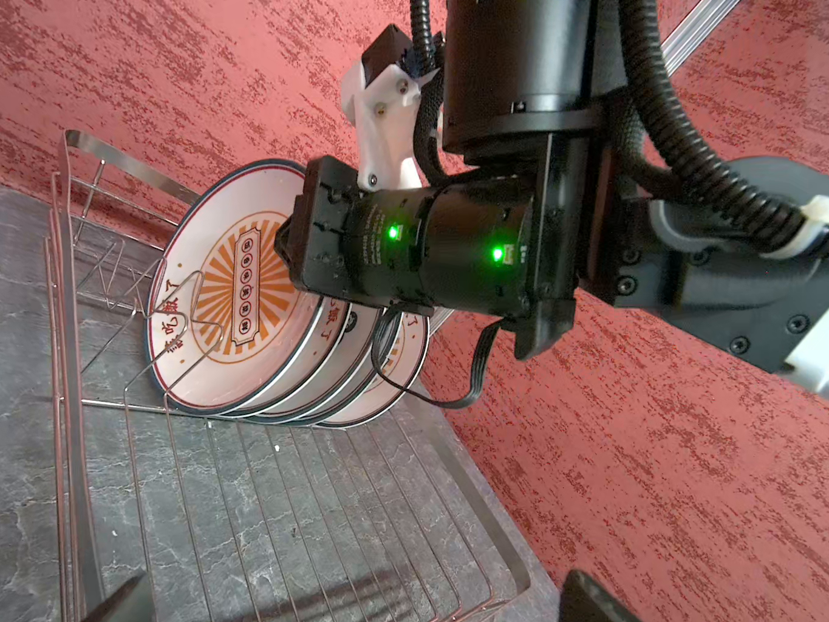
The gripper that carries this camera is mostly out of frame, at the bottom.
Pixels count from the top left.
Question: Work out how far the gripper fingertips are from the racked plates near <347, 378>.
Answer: 23 cm

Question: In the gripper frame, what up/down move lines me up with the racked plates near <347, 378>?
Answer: down 6 cm

